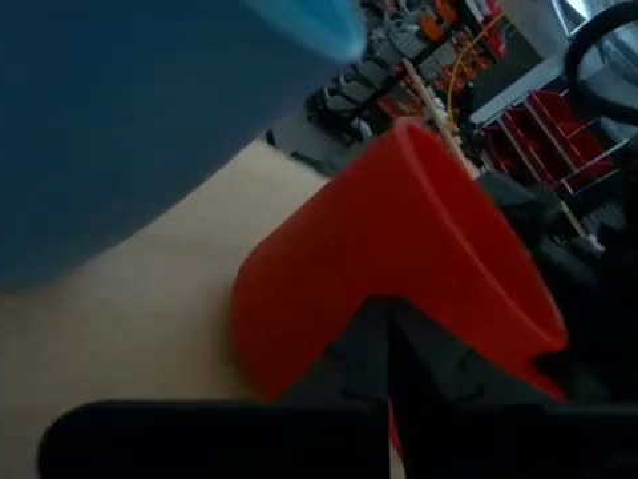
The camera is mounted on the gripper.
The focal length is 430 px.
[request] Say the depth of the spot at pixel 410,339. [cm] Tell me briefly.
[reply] 7.7cm from the camera.
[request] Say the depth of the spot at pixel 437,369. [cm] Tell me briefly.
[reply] 6.6cm from the camera.
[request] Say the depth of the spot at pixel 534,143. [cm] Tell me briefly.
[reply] 400.2cm from the camera.
